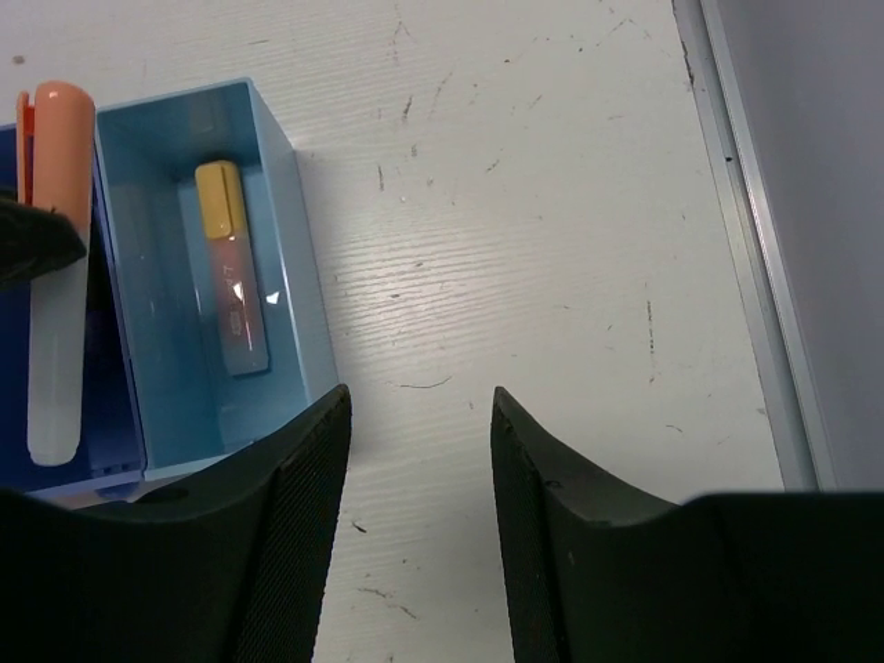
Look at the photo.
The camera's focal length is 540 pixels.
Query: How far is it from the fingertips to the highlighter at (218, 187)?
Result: approx. 204 mm
